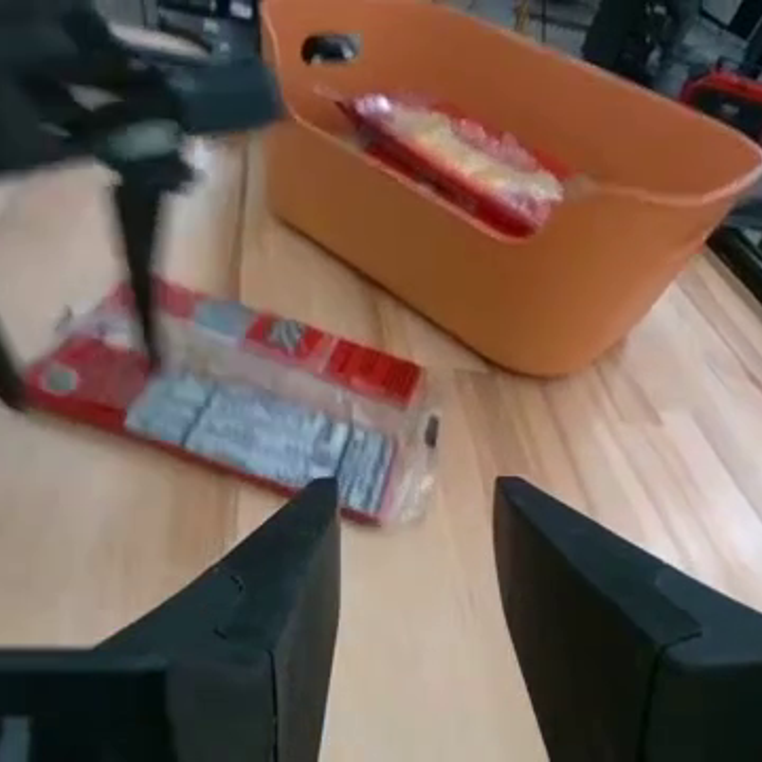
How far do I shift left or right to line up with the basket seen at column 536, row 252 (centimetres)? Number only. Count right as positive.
7.0
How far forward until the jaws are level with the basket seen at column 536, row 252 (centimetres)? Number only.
22.0
